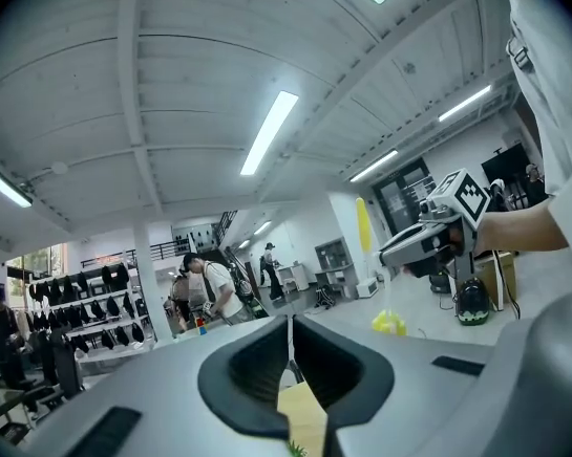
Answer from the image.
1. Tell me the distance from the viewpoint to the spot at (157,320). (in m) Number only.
1.92
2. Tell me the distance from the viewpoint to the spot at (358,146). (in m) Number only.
2.85
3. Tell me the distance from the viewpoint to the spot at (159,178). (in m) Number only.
1.94
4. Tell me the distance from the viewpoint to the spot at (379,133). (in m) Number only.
2.54
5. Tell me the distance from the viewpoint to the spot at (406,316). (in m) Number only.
1.58
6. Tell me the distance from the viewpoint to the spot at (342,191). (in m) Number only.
3.92
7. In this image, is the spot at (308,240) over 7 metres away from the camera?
No
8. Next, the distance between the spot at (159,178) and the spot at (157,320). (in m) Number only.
2.26
